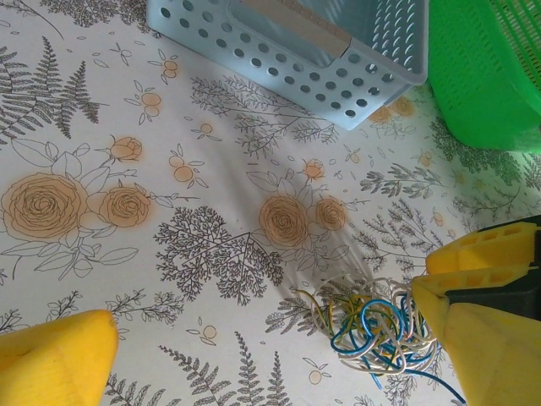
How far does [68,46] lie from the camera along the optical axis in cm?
22.3

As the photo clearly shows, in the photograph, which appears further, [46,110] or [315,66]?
[315,66]

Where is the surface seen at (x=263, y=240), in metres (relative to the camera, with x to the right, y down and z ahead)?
(-0.007, 0.025, 0.227)

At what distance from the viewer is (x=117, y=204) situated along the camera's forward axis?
0.197 metres

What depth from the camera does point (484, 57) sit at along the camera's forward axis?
0.302 metres

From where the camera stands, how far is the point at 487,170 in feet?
1.217

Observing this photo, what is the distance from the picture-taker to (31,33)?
8.49 inches

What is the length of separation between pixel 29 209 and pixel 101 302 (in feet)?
0.211

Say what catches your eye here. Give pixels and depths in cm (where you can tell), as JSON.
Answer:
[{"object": "cables", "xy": [372, 326]}, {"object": "floral tablecloth", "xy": [210, 170], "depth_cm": 23.1}, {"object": "green basket", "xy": [481, 85], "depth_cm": 31.0}, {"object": "perforated blue basket", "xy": [287, 42], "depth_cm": 23.8}]

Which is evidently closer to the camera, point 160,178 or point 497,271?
point 497,271

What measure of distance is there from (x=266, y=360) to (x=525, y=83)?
294 mm

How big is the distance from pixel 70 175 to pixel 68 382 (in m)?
0.150

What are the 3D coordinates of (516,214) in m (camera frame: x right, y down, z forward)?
(0.270, 0.012, 0.361)

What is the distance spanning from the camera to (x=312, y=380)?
0.669 feet

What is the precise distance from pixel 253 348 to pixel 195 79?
7.83 inches

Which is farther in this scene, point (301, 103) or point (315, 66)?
point (301, 103)

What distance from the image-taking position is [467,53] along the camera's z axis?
32.1cm

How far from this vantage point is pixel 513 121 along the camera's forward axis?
0.299 m
